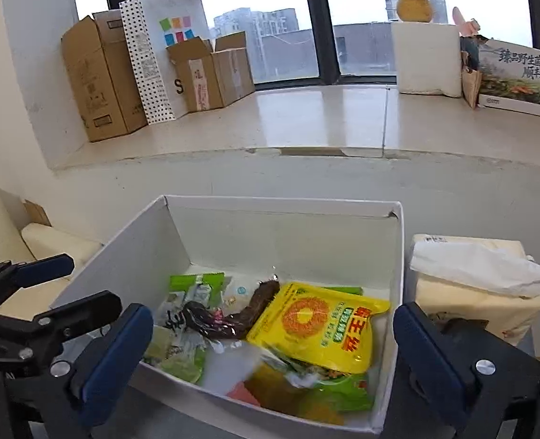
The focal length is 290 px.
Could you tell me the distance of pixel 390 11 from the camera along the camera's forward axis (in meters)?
0.642

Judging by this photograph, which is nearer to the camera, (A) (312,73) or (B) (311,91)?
(B) (311,91)

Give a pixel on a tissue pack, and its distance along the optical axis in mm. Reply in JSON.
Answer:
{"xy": [472, 293], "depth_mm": 194}

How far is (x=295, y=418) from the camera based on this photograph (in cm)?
11.7

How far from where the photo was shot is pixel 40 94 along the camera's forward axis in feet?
2.045

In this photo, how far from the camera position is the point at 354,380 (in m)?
0.211

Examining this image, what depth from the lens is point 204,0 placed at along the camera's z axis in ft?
2.608

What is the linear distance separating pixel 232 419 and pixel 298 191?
320mm

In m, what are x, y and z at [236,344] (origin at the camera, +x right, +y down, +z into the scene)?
(-0.035, 0.131, 0.285)

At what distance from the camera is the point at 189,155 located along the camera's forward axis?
1.531 ft

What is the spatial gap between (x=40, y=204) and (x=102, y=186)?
56.0 centimetres

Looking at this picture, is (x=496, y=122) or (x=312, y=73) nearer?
(x=496, y=122)

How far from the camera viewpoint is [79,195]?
27.22 inches

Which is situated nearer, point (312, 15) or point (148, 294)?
point (148, 294)

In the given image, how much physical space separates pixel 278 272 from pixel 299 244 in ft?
0.184

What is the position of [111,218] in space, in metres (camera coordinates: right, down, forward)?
(-0.409, -0.003, 0.675)

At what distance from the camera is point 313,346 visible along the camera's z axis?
246mm

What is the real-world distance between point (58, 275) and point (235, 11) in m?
0.964

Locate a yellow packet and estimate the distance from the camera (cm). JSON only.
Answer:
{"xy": [318, 331], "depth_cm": 25.5}

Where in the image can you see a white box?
(390, 374)
